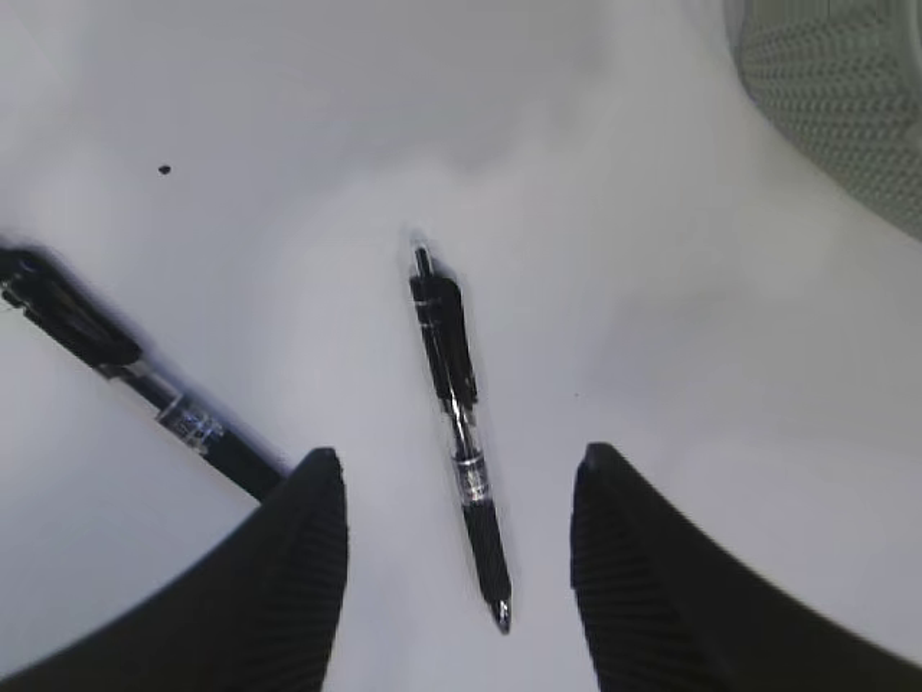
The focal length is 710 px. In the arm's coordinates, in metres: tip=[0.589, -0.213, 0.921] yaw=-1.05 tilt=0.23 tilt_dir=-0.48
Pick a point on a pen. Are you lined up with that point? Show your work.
Pen: pixel (437, 294)
Going straight down, the gripper lands at: (378, 284)
Error right in the picture ≈ 0.019 m
Error up in the picture ≈ -0.002 m
Picture right, in the arm's axes = (cos(yaw), sin(yaw)) = (cos(-1.05), sin(-1.05)) = (0.498, -0.867)
Picture up, in the arm's axes = (-sin(yaw), cos(yaw)) = (0.867, 0.498)
Move = error right × picture right + error up × picture up = 0.019 × (0.498, -0.867) + (-0.002) × (0.867, 0.498) = (0.008, -0.017) m
Goal = tip + move = (0.589, -0.213) + (0.008, -0.017) = (0.597, -0.230) m
Distance to move = √(0.008² + (-0.017)²) = 0.019 m
Lined up (within 0.02 m)? 0.019 < 0.02, so yes
